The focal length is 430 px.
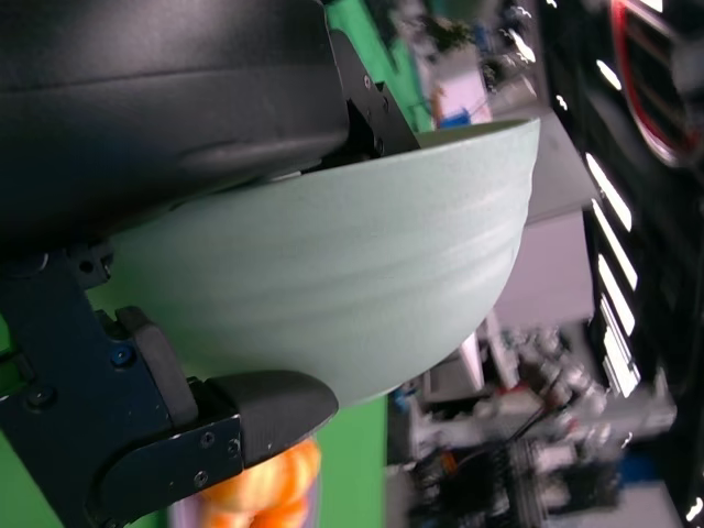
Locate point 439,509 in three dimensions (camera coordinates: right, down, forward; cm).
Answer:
(47.4, 145.6, 255.5)

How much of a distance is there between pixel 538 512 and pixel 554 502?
124mm

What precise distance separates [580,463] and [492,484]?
548mm

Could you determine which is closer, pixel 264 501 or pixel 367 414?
pixel 264 501

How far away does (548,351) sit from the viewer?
221.7 cm

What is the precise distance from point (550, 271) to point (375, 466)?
3.912 metres

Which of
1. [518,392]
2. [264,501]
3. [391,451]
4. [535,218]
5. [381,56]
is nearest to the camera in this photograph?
[264,501]

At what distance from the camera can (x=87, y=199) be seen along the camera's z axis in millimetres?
49

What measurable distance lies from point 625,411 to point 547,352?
18.35 inches

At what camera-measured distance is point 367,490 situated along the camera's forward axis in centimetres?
61.9

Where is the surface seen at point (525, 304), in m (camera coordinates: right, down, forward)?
(1.654, 0.389, 4.323)

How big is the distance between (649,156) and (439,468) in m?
3.495

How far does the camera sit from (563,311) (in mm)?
4301

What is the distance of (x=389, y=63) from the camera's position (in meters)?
1.039

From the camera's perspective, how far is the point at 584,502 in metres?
2.564

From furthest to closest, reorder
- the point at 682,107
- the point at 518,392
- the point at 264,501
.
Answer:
the point at 682,107, the point at 518,392, the point at 264,501

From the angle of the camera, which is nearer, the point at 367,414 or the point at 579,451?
the point at 367,414

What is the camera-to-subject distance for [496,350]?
8.597ft

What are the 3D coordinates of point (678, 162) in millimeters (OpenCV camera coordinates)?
(2752, -890, 3694)

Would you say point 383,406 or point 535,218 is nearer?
point 383,406

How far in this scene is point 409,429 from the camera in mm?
1544

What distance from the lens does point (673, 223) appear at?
403.1 centimetres

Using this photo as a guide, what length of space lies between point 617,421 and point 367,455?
203.1cm
